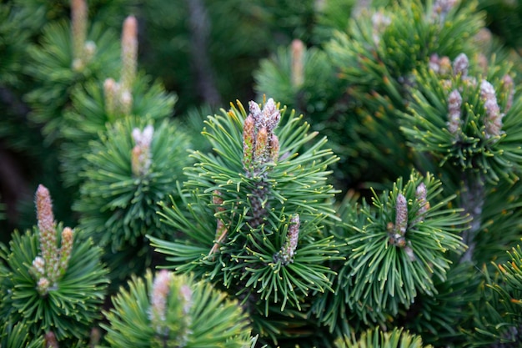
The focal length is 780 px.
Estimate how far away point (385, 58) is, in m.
0.56
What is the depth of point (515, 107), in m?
0.49
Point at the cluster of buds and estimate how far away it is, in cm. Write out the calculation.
Pixel: (259, 153)
Endpoints: (254, 227), (269, 98)
Span in pixels = √((269 - 254)² + (227 - 98)²) = 130 px
Actual span ≈ 7.3 cm
Depth = focal length × actual span / span in pixels = 780 × 7.3 / 130 = 43.8 cm
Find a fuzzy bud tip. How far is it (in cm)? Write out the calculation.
Pixel: (401, 214)
Endpoints: (401, 194), (401, 234)
Span in pixels = 234 - 194 = 40 px
Actual span ≈ 2.4 cm
Depth = focal length × actual span / span in pixels = 780 × 2.4 / 40 = 46.8 cm
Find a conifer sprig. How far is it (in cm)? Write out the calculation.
Pixel: (238, 206)
Endpoints: (256, 104), (256, 311)
Span in pixels = 311 - 104 = 207 px
Actual span ≈ 12.2 cm
Depth = focal length × actual span / span in pixels = 780 × 12.2 / 207 = 46.0 cm
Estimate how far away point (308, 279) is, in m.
0.44
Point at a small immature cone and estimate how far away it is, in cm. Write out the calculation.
Pixel: (47, 229)
Endpoints: (41, 184), (52, 281)
Span in pixels = √((52 - 41)² + (281 - 184)²) = 98 px
Actual span ≈ 5.9 cm
Depth = focal length × actual span / span in pixels = 780 × 5.9 / 98 = 47.0 cm
